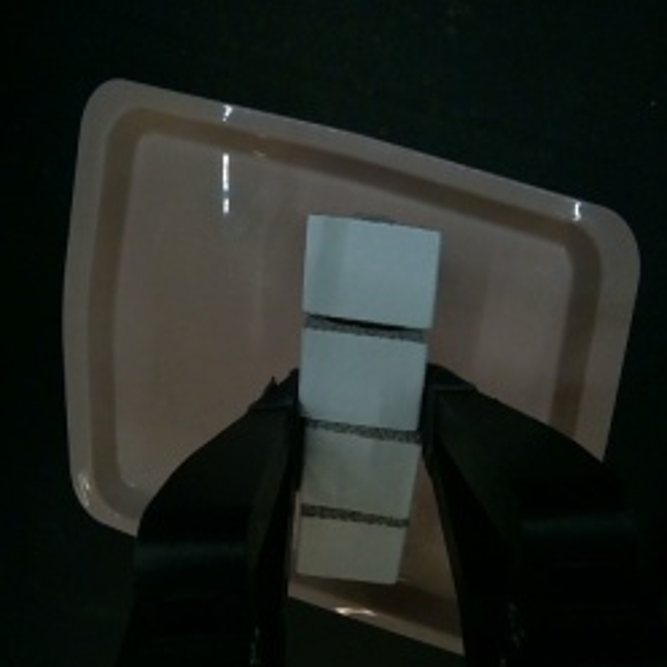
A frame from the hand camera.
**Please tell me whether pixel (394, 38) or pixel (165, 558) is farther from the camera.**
pixel (394, 38)

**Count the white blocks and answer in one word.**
Four

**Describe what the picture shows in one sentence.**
Two black gripper fingers are on either side of a row of white blocks above a pinkish rectangular tray on a dark surface.

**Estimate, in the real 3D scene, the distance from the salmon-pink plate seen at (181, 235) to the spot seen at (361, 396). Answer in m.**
0.109 m

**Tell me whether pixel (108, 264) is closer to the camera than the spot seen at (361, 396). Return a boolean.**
false

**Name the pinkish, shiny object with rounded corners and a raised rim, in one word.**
Tray

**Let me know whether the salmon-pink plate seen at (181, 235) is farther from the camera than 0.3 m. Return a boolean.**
false

